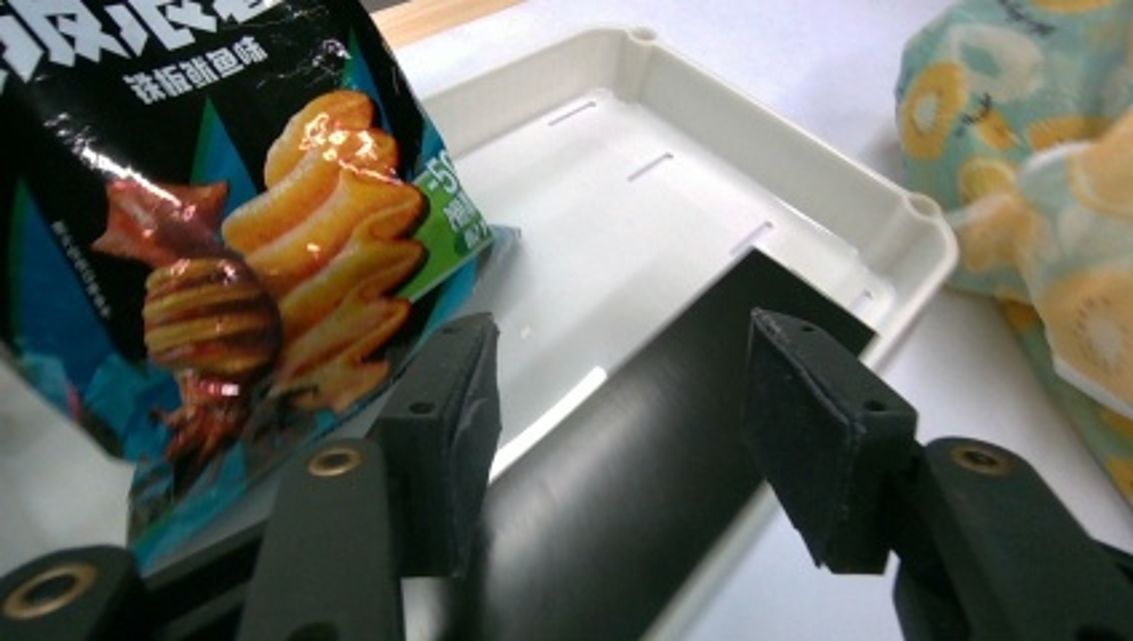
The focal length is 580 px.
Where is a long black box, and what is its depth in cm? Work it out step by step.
Pixel: (642, 455)
Edge pixels: (570, 414), (721, 533)
Size in the image = √((721 - 570)² + (533 - 414)²) = 192 px
Physical size ≈ 4.6 cm
Depth = focal length · physical size / size in the image = 580 · 4.6 / 192 = 13.9 cm
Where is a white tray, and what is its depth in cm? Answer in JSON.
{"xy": [629, 174], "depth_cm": 29.1}
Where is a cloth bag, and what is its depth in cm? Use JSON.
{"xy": [1043, 174], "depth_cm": 20.1}
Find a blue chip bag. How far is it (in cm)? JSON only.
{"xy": [228, 225], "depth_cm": 13.4}
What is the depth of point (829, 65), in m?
0.39
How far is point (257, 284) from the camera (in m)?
0.14
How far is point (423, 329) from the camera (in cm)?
18.8
